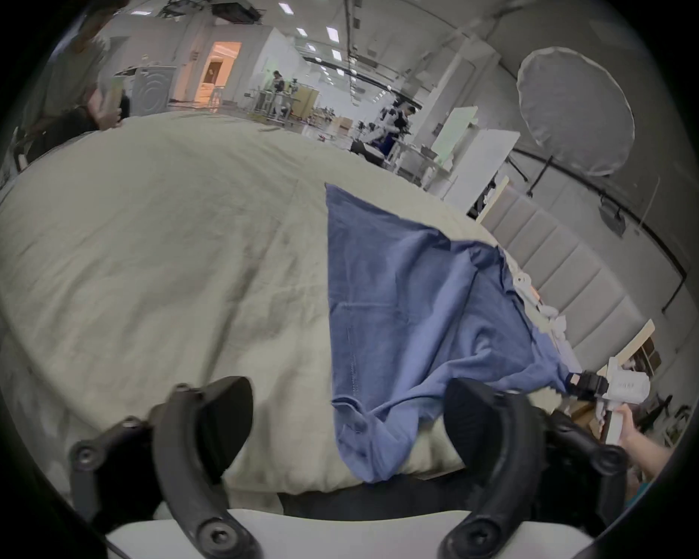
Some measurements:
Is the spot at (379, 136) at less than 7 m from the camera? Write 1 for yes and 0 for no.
1
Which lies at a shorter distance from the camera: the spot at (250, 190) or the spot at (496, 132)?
The spot at (250, 190)
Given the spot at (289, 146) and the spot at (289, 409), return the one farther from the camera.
The spot at (289, 146)
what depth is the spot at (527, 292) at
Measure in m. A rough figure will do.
0.58 m
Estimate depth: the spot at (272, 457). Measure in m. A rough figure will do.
0.09 m
